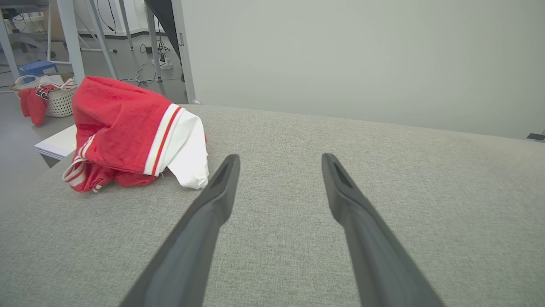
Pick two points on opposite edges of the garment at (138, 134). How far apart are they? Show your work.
Actual span ≈ 17.0 cm
Opposite edges: (76, 134), (203, 134)
Apparent span = 203 - 76 = 127 px
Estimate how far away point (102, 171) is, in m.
0.24
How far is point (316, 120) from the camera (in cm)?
42.9
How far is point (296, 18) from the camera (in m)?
0.53
